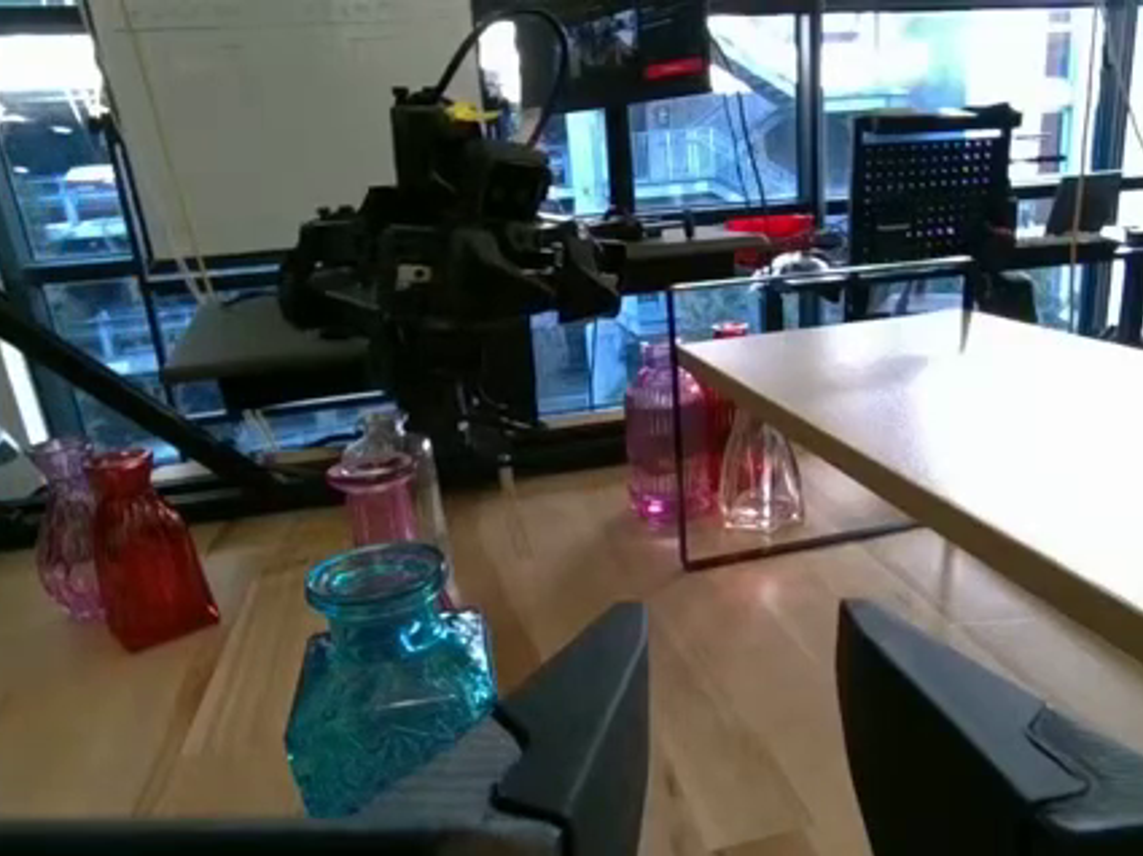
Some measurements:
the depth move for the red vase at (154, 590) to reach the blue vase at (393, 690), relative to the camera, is closer
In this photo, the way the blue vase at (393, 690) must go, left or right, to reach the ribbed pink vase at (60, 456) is left.
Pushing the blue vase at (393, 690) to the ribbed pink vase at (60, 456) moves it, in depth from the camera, farther
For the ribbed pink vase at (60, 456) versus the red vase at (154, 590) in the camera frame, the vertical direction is up.
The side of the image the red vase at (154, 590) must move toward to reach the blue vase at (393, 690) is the right.
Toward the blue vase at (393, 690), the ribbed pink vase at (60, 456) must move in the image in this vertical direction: down.
